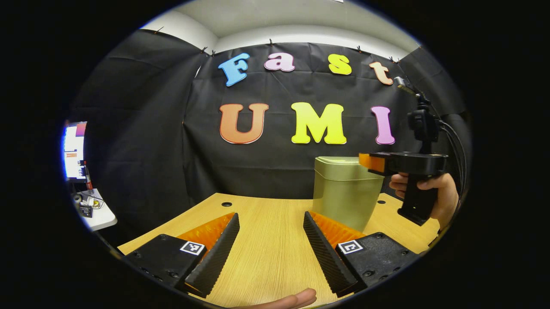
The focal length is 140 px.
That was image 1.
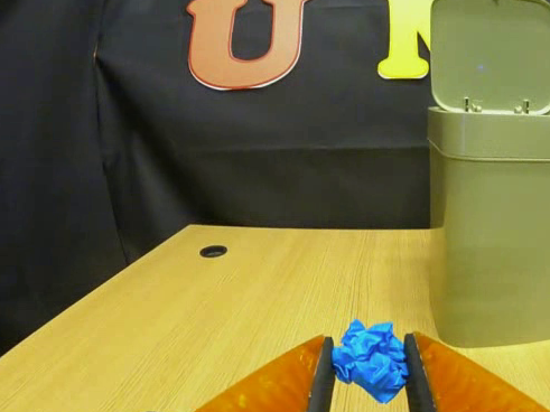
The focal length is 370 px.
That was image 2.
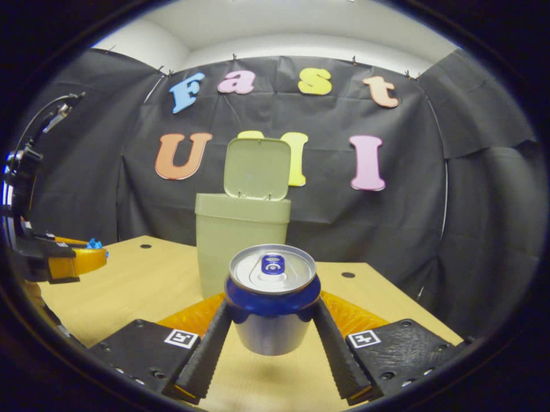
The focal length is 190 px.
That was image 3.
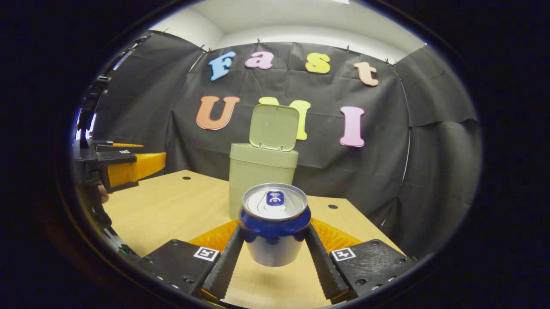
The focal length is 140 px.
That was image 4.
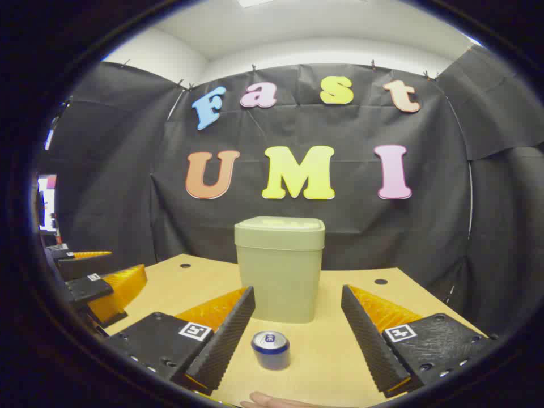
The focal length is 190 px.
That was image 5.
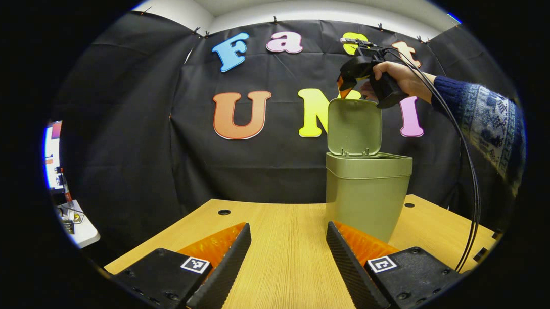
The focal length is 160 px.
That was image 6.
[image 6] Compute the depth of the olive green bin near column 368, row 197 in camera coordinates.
27.1 centimeters
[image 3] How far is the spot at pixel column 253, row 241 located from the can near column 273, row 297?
27.1 centimeters
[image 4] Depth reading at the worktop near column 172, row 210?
36.8 centimeters
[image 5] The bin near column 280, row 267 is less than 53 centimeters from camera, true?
yes
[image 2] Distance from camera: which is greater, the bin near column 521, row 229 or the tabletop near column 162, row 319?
the tabletop
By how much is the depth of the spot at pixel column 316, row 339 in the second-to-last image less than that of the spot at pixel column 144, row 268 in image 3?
17.8 centimeters
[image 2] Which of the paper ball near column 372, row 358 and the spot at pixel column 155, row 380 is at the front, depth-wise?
the paper ball near column 372, row 358
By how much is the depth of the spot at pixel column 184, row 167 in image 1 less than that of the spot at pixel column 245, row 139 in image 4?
16.3 centimeters
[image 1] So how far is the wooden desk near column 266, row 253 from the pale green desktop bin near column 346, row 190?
26.4 centimeters
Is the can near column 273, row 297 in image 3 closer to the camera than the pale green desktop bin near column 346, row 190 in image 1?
yes
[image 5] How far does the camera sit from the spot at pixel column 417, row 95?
58.6 centimeters
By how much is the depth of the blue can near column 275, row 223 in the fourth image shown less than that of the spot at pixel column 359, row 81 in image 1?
64.5 centimeters
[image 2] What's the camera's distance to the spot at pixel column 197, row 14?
72.8 centimeters
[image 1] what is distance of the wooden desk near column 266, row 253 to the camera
26.6 centimeters
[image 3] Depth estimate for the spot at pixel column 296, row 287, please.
9.2 centimeters
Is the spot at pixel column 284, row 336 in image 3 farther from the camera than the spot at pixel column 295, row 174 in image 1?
no
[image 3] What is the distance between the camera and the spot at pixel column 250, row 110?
88.1 centimeters
